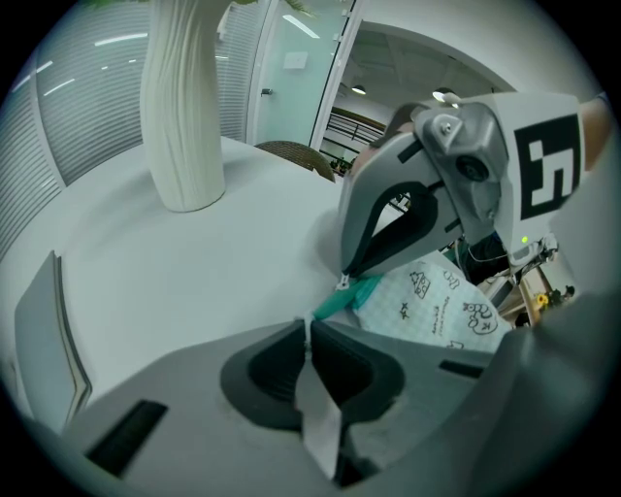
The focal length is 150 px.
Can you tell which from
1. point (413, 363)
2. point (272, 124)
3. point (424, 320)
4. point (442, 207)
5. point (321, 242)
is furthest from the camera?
point (272, 124)

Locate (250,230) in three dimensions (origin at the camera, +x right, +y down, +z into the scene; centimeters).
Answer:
(-6.3, -2.1, 15.3)

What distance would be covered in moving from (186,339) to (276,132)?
2153mm

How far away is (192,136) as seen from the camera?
0.094 meters

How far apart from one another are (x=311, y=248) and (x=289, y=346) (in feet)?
0.329

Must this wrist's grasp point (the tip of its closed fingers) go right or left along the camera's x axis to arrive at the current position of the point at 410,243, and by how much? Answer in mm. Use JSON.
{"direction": "right", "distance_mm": 67}

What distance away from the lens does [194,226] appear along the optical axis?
13.7 centimetres

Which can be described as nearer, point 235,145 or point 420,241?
point 420,241

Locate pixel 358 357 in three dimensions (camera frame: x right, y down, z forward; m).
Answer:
(0.021, 0.046, 0.052)

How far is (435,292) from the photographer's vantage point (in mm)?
119

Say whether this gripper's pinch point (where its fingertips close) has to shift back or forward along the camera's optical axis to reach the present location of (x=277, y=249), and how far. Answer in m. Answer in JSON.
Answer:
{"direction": "forward", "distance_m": 0.036}

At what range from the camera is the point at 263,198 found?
7.61 inches

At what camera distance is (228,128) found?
2.284ft

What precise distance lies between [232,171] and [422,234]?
28.5 centimetres

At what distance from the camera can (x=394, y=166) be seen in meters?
0.070

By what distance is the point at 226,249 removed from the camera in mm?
131

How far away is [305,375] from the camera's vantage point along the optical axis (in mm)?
100

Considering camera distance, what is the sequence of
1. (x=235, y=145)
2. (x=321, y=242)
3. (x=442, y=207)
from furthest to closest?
(x=235, y=145)
(x=321, y=242)
(x=442, y=207)

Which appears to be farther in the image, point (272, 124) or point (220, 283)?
point (272, 124)

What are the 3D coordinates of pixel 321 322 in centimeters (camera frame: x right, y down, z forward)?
(1.0, 5.6, 10.4)

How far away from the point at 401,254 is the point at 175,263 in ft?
0.640

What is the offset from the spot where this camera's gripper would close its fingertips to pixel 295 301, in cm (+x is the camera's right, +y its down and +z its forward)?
(-1.9, -1.0, 0.8)

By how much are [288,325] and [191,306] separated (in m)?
0.078

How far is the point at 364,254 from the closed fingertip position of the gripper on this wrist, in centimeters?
6.3

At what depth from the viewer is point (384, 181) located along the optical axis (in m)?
0.076

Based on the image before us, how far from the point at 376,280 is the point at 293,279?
0.074 m

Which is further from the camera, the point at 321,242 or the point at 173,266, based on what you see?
the point at 321,242
